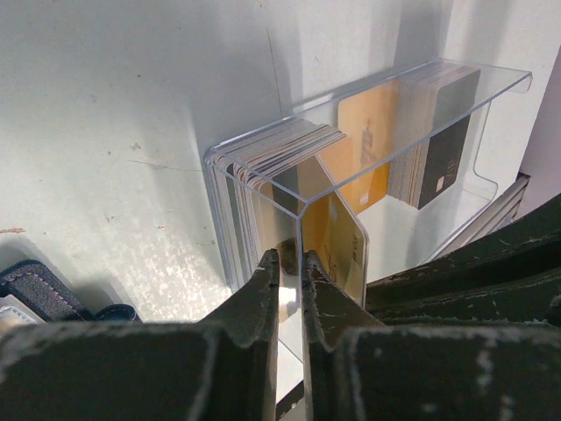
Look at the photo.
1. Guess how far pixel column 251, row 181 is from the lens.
~5.7 inches
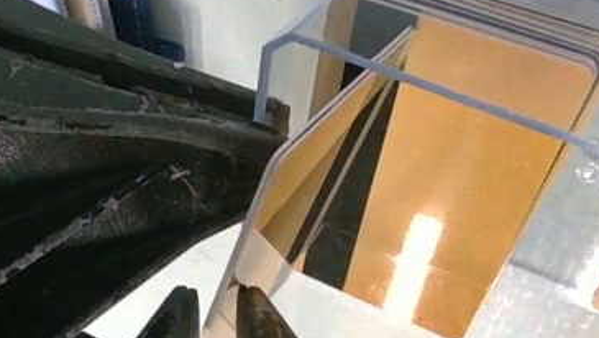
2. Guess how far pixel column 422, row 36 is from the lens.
~5.8 inches
